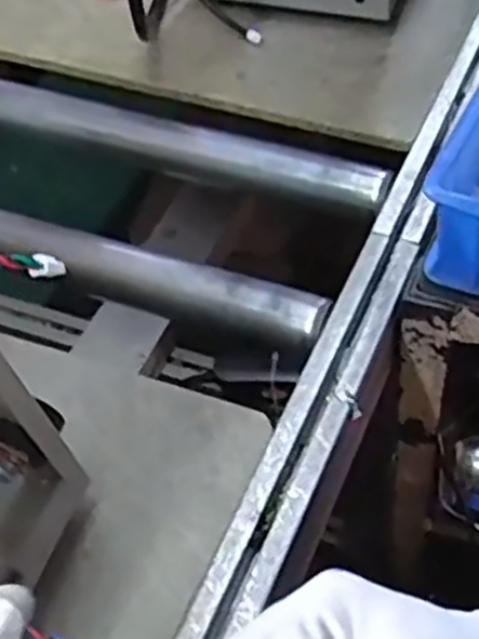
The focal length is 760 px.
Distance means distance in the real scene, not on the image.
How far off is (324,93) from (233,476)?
1.275ft

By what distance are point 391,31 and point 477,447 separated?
1.362ft

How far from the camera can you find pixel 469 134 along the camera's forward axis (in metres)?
0.52

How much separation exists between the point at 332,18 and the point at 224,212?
0.823 feet

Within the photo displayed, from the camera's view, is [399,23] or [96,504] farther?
[399,23]

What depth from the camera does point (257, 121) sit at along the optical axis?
2.314 feet

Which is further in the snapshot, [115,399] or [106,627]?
[115,399]

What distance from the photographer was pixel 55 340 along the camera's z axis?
0.94m

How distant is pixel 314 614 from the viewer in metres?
0.28

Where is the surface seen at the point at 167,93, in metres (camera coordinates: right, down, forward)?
(-0.060, -0.199, 0.738)

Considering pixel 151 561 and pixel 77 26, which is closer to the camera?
pixel 151 561

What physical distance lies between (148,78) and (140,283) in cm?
23.9

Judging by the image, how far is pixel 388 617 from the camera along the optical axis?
27.8 cm

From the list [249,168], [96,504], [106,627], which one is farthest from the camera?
[249,168]

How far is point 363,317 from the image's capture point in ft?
1.80

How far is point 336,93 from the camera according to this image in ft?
2.33

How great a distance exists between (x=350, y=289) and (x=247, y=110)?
0.23 meters

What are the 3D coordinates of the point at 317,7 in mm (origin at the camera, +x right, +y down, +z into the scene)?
(78, -288, 755)

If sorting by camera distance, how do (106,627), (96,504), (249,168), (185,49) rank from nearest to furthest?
(106,627) → (96,504) → (249,168) → (185,49)

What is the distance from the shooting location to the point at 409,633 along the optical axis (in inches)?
10.73

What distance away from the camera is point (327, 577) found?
0.957 feet

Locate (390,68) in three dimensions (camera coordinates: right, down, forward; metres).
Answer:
(0.141, -0.224, 0.715)

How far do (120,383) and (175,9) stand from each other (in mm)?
435
